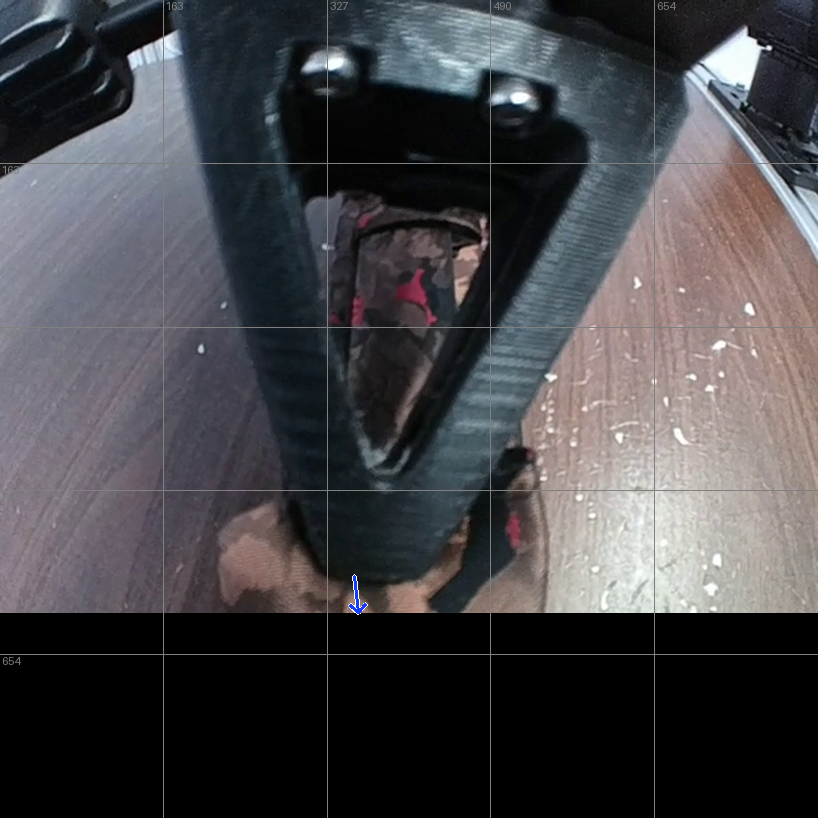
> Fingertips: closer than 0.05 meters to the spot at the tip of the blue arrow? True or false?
true
